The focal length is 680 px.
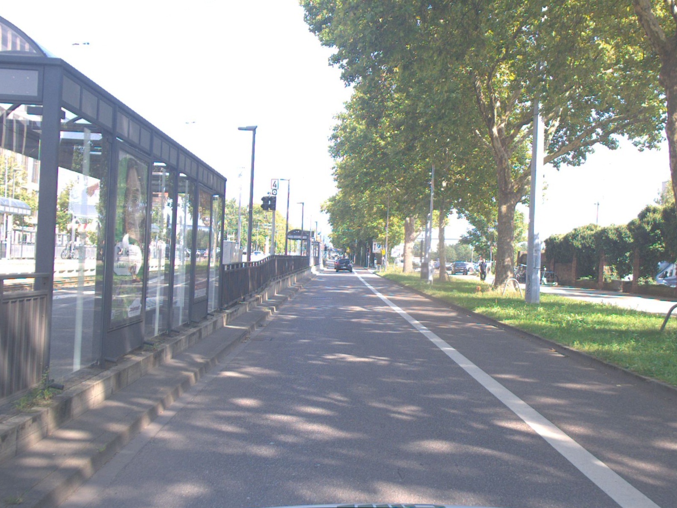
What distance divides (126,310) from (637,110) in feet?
75.6

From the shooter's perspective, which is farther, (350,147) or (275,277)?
(350,147)

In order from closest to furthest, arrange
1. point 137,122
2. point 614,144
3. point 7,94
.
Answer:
point 7,94
point 137,122
point 614,144

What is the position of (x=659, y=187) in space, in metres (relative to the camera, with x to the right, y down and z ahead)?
(28.00, -5.55, 58.91)

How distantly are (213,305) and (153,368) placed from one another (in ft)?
17.1

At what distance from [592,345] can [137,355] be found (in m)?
7.04

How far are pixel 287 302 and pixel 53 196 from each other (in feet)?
54.1

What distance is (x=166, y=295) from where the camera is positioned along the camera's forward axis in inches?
382

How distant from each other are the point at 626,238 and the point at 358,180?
16538mm

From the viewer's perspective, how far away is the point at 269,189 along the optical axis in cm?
2767

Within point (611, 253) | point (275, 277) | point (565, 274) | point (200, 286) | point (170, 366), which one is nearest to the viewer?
point (170, 366)

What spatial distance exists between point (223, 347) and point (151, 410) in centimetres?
411

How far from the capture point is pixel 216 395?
7192 millimetres

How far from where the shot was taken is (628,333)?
12.5 metres

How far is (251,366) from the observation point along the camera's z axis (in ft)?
30.0

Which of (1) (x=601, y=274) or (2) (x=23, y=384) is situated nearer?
(2) (x=23, y=384)

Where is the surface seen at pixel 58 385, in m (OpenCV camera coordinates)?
(-2.26, 1.01, 5.57)

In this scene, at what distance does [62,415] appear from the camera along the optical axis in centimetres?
541

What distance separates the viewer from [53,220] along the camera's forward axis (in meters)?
5.45

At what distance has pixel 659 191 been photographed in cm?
5875

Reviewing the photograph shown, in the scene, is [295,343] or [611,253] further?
[611,253]

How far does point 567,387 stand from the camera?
25.9 feet

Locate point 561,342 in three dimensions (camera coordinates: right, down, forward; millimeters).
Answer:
(3829, 1443, 11666)
